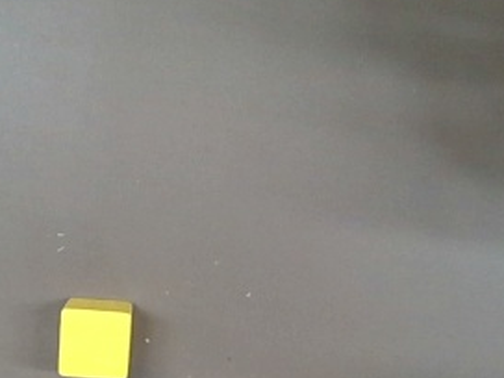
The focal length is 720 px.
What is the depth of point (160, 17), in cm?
52.6
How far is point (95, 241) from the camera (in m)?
0.548
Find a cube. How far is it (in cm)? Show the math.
Pixel: (97, 325)
Edge pixels: (59, 337), (131, 341)
Size in the image = sqrt((131 - 59)^2 + (341 - 337)^2) = 72 px
Real size: about 5.1 cm
Depth = focal length * real size / size in the image = 720 * 5.1 / 72 = 51.0 cm
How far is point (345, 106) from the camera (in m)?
0.533
